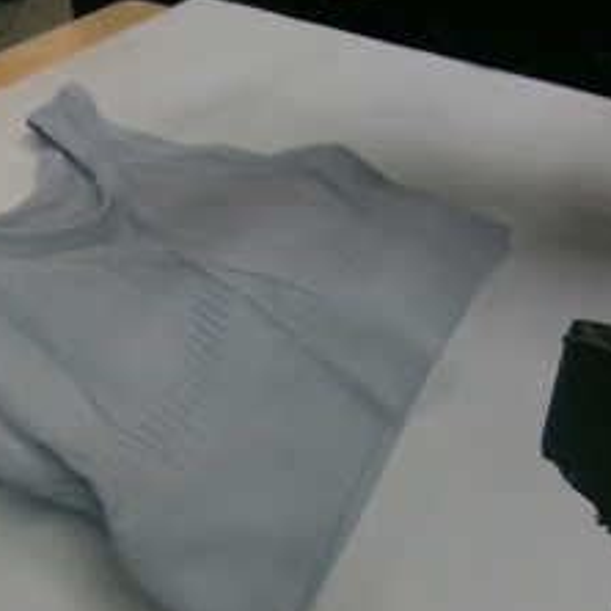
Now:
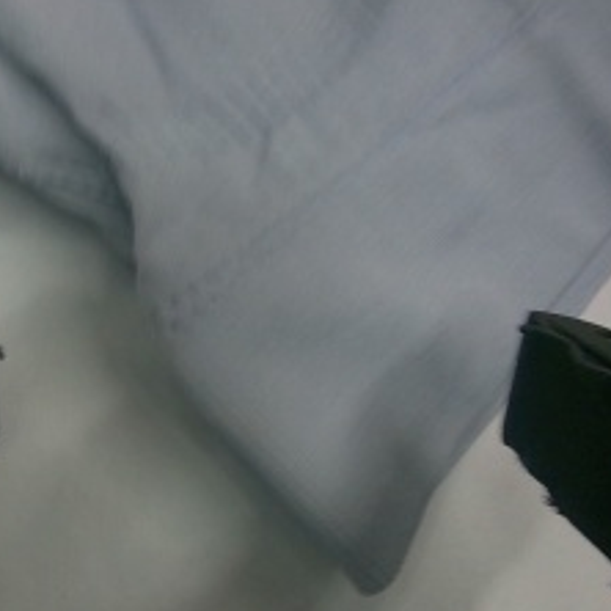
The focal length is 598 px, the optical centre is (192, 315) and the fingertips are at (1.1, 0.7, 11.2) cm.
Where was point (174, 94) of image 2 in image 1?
[113, 435]
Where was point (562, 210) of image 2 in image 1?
[345, 433]
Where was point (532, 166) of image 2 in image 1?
[318, 414]
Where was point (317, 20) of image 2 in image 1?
[182, 366]
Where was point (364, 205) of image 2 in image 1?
[226, 463]
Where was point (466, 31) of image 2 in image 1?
[264, 351]
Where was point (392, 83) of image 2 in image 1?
[228, 390]
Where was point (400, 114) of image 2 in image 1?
[236, 406]
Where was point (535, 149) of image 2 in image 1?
[317, 405]
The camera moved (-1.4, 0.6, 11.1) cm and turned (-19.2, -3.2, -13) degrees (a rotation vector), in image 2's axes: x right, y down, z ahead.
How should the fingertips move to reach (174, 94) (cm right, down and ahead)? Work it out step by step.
In image 1: (113, 435)
Lens distortion: small
Corrected for the turn = (113, 435) rotated by (19.2, 3.2, 13) degrees = (145, 217)
Parallax in y = 217 - 94 = 123 px
Pixels from centre = 217 - 315 = -98 px
Depth = (focal length × move down - pixels from centre × move ahead) / parallax = (598 × 0.6 - (-98) × 11.1) / 123 = (358.8 - (-1087.8)) / 123 = 1446.6 / 123 = 11.8 cm
Right of the camera = (x - centre x) × depth / focal length = (174 - 192) × 11.8 / 598 = -0.4 cm
Down from the camera = (y - centre y) × depth / focal length = (94 - 315) × 11.8 / 598 = -4.4 cm
From the fingertips = (right, down, depth) - fingertips = (-0.4, -4.4, 11.8) - (1.1, 0.7, 11.2) = (-1.5, -5.1, 0.6) cm
Is that point where the fingertips would close? no
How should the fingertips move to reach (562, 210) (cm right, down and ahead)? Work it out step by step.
In image 1: (345, 433)
Lens distortion: small
Corrected for the turn = (345, 433) rotated by (19.2, 3.2, 13) degrees = (370, 268)
Parallax in x = 370 - 562 = -192 px
Pixels from centre = 370 - 192 = 178 px
Depth = (focal length × move right - pixels from centre × move ahead) / parallax = (598 × (-1.4) - 178 × 11.1) / (-192) = (-837.2 - 1975.8) / (-192) = -2813 / (-192) = 14.7 cm
Right of the camera = (x - centre x) × depth / focal length = (562 - 192) × 14.7 / 598 = 9.1 cm
Down from the camera = (y - centre y) × depth / focal length = (210 - 315) × 14.7 / 598 = -2.6 cm
From the fingertips = (right, down, depth) - fingertips = (9.1, -2.6, 14.7) - (1.1, 0.7, 11.2) = (8.0, -3.3, 3.5) cm
Is that point where the fingertips would close? no
